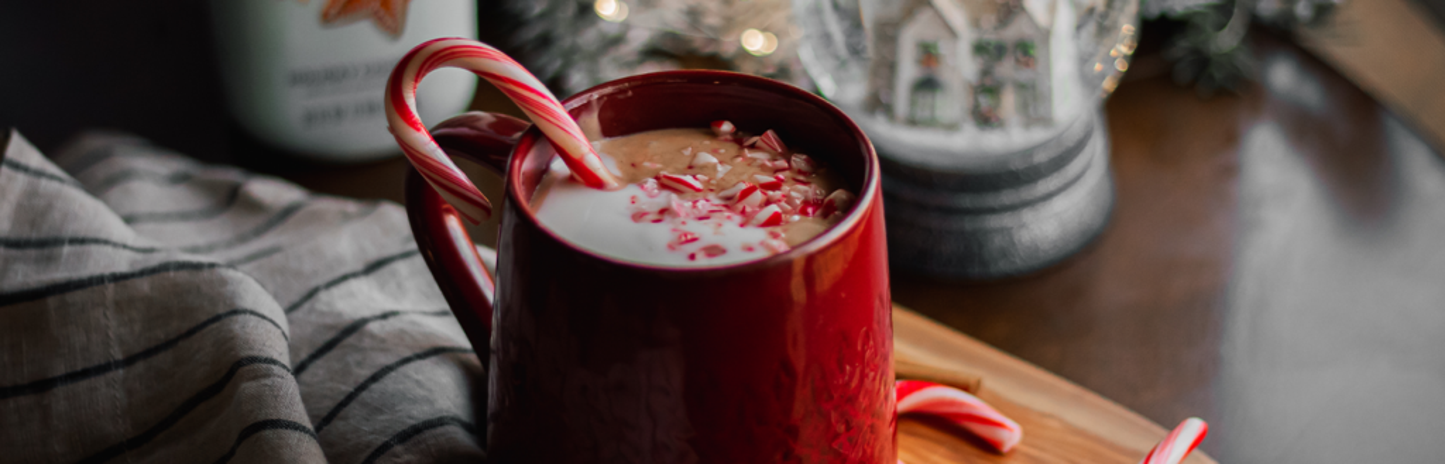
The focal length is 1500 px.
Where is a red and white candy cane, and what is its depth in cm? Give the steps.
Location: (510, 88)
Edge pixels: (385, 88), (614, 179)
Size in pixels = sqrt((614 - 385)^2 + (179 - 88)^2) = 246 px
Physical size ≈ 5.5 cm
Depth = focal length * physical size / size in pixels = 1500 * 5.5 / 246 = 33.5 cm
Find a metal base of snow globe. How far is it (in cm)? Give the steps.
Location: (1002, 208)
Edge pixels: (889, 236), (1111, 178)
Size in pixels = sqrt((1111 - 889)^2 + (236 - 178)^2) = 229 px
Physical size ≈ 8.1 cm
Depth = focal length * physical size / size in pixels = 1500 * 8.1 / 229 = 53.1 cm
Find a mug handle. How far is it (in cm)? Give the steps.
Location: (446, 222)
Edge pixels: (470, 112), (473, 349)
Size in pixels = sqrt((473 - 470)^2 + (349 - 112)^2) = 237 px
Physical size ≈ 6.1 cm
Depth = focal length * physical size / size in pixels = 1500 * 6.1 / 237 = 38.6 cm
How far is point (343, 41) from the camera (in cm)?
53.4
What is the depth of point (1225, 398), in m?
0.484
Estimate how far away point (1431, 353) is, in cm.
50.0
